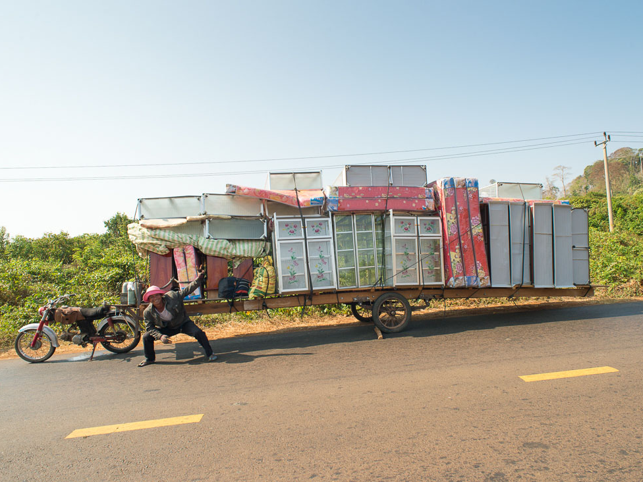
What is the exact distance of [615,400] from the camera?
3.90 meters

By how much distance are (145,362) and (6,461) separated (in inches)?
107

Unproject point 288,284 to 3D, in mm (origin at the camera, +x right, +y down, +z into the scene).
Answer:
(-595, 787, 7258)

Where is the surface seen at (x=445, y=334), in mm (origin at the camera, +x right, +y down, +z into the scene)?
(2175, 1652, 7063)

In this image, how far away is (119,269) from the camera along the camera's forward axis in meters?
10.4

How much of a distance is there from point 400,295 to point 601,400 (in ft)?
12.8

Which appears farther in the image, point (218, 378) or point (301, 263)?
point (301, 263)

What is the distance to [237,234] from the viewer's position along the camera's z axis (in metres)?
7.53

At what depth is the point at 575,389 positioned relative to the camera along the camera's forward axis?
4.21m

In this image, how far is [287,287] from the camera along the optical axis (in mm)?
7247

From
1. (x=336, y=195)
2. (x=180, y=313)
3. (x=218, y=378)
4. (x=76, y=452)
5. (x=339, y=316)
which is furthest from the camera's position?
(x=339, y=316)

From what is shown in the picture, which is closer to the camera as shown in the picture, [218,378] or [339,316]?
[218,378]

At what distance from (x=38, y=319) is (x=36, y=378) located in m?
3.70

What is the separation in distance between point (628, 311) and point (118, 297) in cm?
1155

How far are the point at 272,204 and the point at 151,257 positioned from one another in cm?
237

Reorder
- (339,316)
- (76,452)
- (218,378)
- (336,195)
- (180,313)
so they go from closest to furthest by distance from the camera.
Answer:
(76,452) → (218,378) → (180,313) → (336,195) → (339,316)

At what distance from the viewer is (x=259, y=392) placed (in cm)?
469

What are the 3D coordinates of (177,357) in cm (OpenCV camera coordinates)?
(-231, 187, 651)

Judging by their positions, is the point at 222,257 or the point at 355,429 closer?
the point at 355,429

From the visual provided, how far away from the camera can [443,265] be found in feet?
25.2

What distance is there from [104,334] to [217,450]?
4665mm

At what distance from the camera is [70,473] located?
3202mm

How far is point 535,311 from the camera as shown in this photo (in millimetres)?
9084
